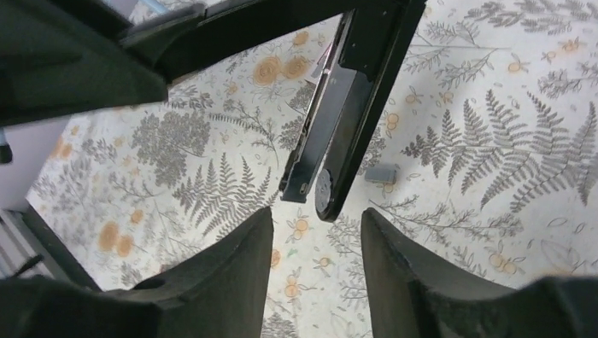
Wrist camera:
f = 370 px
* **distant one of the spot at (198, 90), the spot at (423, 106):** spot at (198, 90)
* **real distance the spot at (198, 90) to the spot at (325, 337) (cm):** 34.9
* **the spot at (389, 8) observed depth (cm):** 17.1
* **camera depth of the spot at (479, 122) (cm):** 29.9
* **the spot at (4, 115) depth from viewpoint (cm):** 15.6
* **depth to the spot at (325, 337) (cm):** 31.0
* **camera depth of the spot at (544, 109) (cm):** 27.6
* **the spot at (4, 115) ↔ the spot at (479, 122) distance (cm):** 30.6
